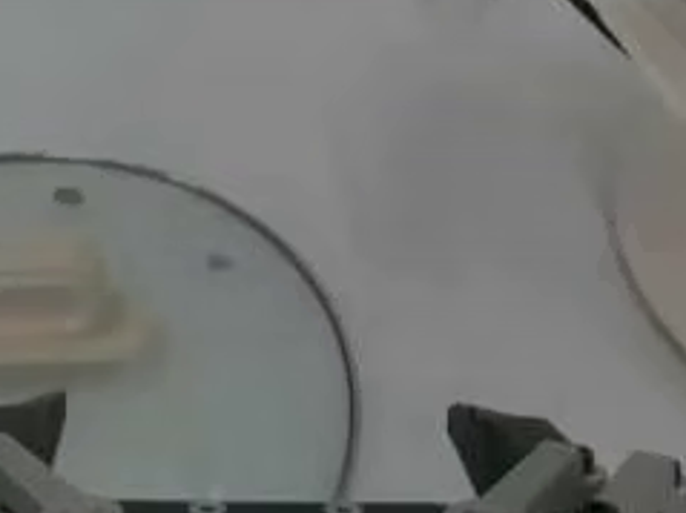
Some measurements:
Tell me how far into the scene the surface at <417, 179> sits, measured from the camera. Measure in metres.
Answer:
0.503 metres
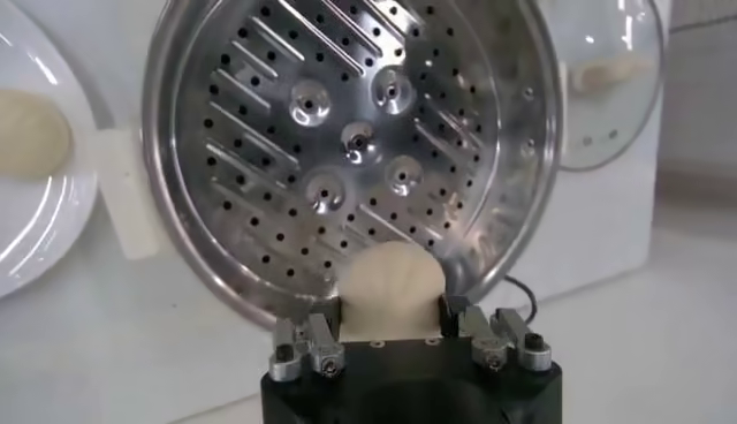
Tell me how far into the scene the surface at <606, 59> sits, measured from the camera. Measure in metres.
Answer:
0.554 metres
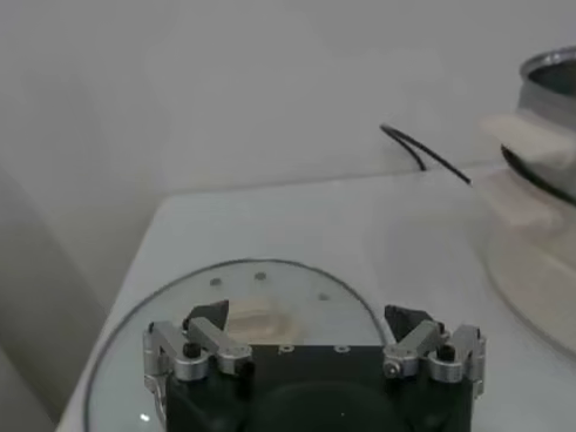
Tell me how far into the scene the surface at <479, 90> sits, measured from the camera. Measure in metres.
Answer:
0.598 metres
